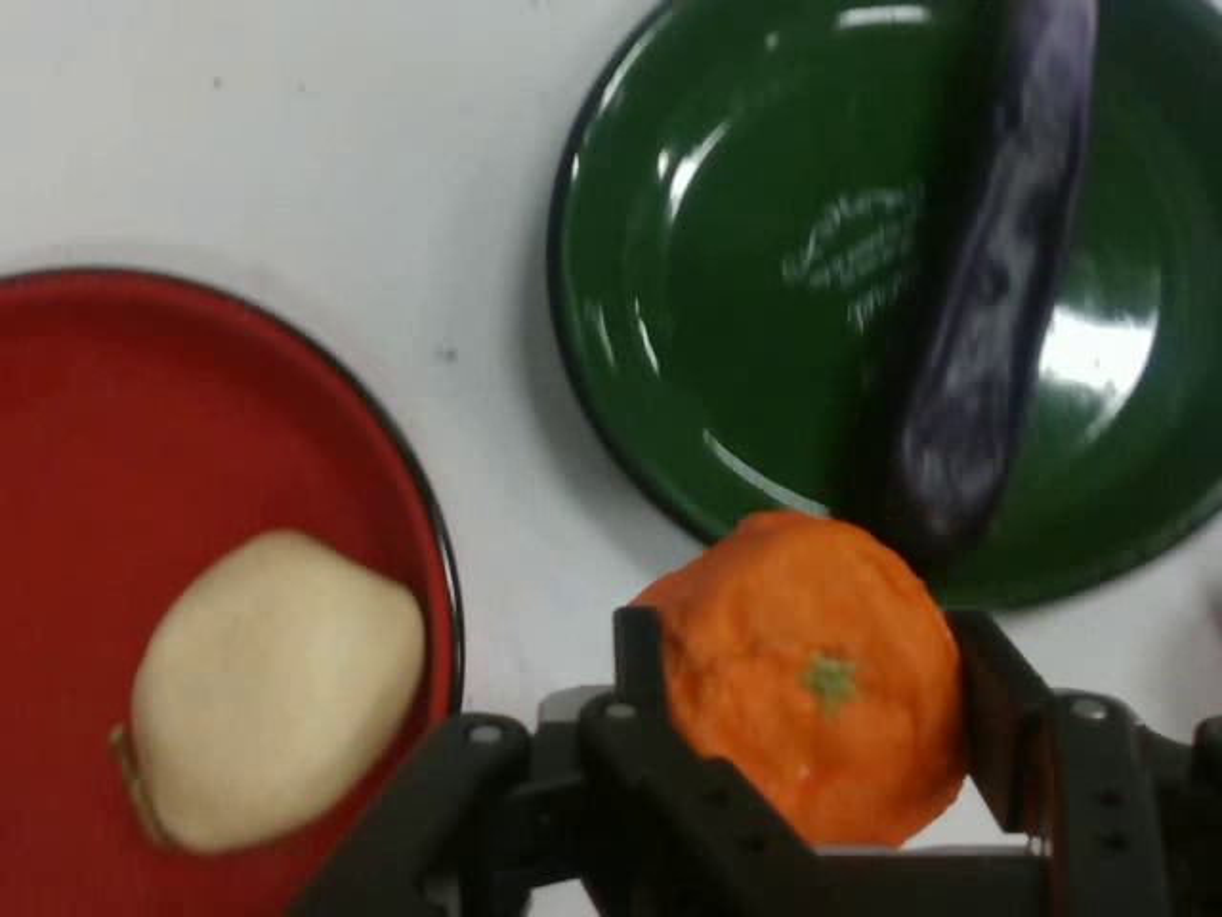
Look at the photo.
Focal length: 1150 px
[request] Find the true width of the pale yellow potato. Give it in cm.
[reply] 6.7 centimeters
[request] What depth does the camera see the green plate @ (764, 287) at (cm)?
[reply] 36.4 centimeters
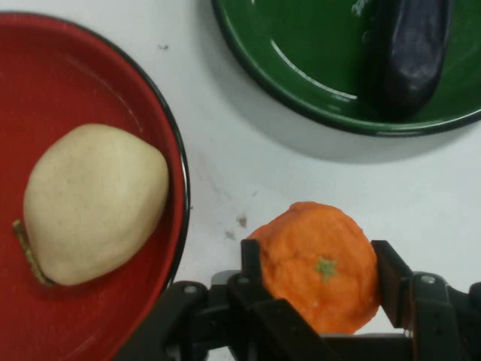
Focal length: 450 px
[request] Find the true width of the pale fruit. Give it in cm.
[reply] 6.7 centimeters
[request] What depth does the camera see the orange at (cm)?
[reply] 15.9 centimeters
